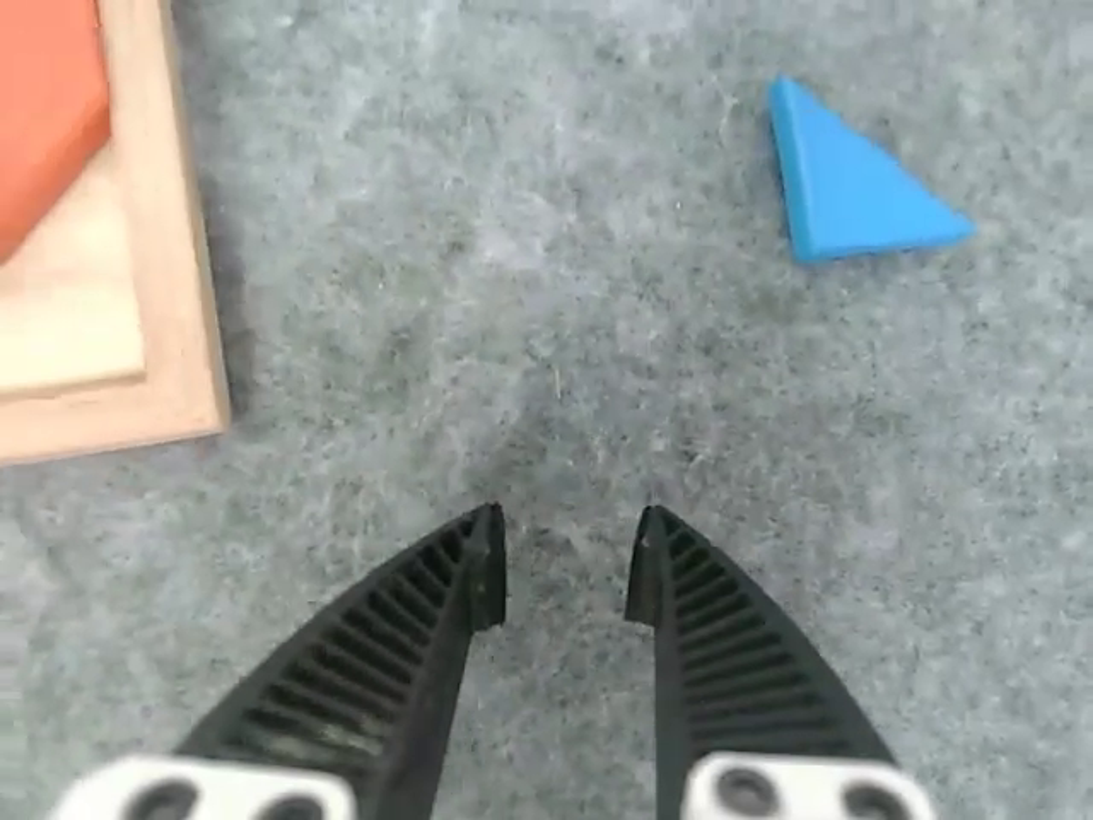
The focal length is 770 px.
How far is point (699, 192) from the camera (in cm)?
15.1
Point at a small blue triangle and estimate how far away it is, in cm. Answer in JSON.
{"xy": [846, 181], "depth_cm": 14.7}
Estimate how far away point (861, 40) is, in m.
0.157
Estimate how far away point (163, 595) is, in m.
0.133
